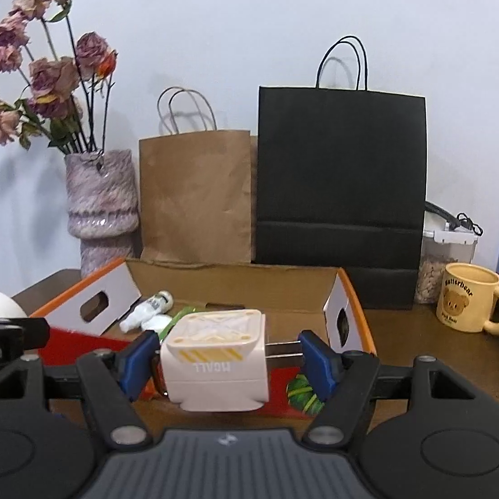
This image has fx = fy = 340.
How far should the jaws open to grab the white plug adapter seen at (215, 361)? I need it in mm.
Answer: About 39 millimeters, judging by the image.
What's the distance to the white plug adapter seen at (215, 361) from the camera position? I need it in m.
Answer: Its depth is about 0.117 meters.
